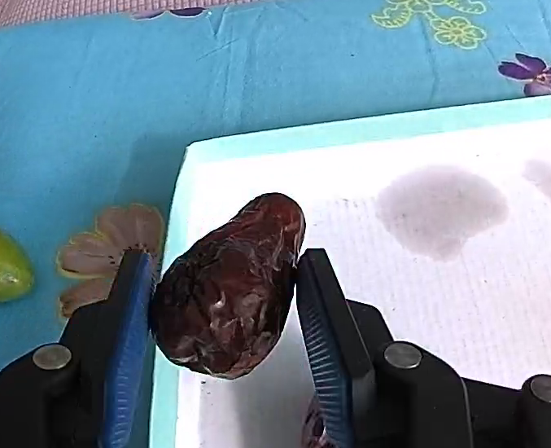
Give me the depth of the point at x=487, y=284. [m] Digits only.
0.199
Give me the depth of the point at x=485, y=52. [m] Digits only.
0.279
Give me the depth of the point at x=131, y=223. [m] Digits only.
0.242
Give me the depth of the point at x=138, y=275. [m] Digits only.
0.109
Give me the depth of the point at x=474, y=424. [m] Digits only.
0.078
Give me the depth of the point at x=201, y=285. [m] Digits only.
0.112
